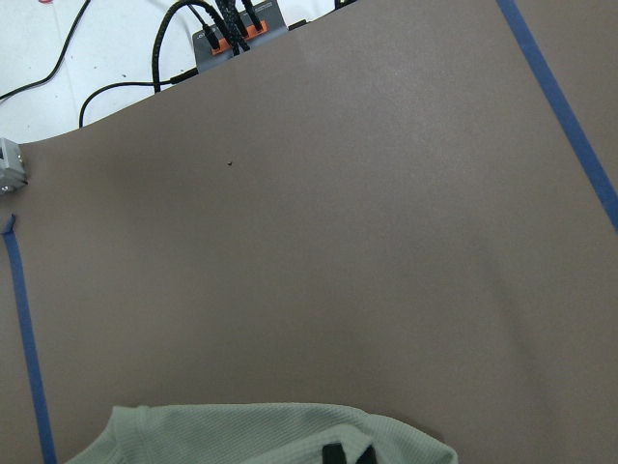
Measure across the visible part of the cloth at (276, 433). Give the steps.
Actual size ≈ 21.1 cm
Opposite edges: (102, 433), (423, 433)
Apparent size = 423 − 102 = 321 px
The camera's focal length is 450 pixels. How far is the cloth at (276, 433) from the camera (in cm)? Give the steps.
Depth = focal length × actual size ÷ apparent size = 450 × 21.1 ÷ 321 = 29.6 cm
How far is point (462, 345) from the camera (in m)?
0.268
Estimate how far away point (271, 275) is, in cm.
30.1
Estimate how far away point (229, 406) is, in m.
0.287
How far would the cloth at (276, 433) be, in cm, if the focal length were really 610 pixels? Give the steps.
Depth = focal length × actual size ÷ apparent size = 610 × 21.1 ÷ 321 = 40.1 cm
